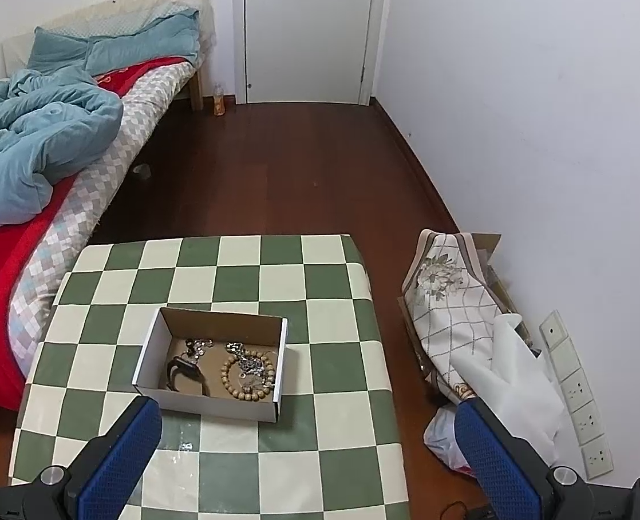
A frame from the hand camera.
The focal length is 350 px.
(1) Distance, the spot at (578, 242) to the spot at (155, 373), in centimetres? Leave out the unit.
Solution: 92.5
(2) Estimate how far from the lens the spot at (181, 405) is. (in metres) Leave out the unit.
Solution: 0.395
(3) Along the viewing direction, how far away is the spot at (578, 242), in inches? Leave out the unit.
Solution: 27.4
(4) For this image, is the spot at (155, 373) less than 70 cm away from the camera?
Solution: Yes.
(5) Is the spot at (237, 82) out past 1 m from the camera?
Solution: Yes.
